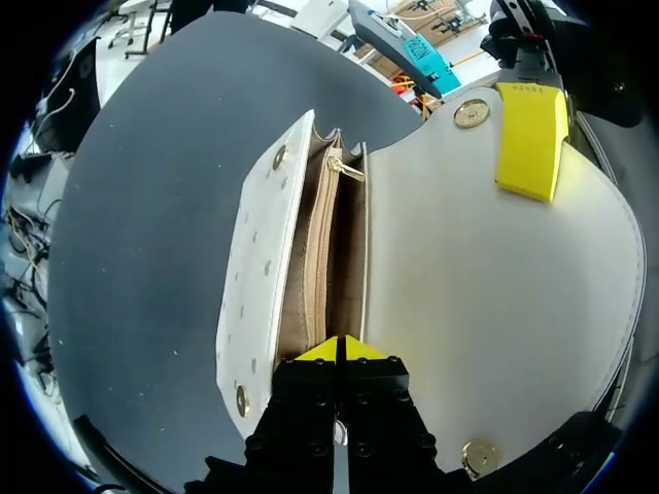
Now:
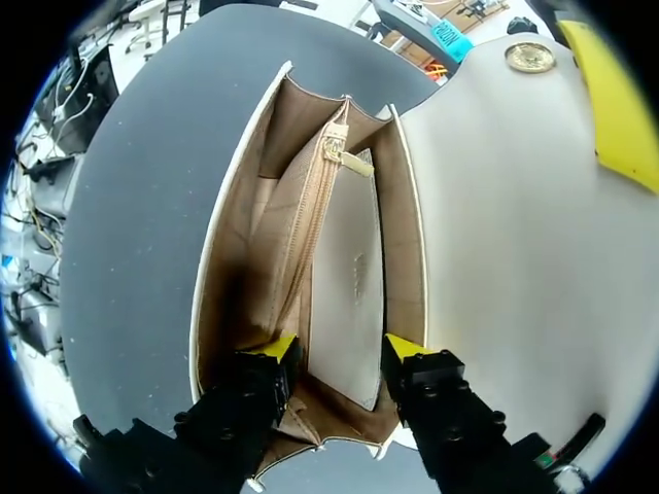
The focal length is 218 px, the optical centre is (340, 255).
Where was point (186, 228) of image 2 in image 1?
[176, 231]
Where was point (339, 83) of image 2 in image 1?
[318, 104]
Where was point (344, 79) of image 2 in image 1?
[322, 100]
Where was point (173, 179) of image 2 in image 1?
[164, 184]
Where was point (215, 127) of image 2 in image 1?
[204, 137]
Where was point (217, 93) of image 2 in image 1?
[207, 104]
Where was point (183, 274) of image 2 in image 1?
[173, 273]
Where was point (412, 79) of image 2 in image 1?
[382, 99]
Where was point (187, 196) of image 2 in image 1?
[178, 201]
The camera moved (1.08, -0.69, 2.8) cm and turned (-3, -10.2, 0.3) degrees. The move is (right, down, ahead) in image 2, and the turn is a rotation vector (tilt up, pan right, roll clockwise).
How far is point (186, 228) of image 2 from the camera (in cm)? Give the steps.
Same point in image 1: (176, 231)
Lens distortion: too large to triangulate
Estimated depth ≈ 14.6 cm
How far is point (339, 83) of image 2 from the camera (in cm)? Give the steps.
Same point in image 1: (318, 104)
Lens distortion: too large to triangulate
Estimated depth ≈ 24.2 cm
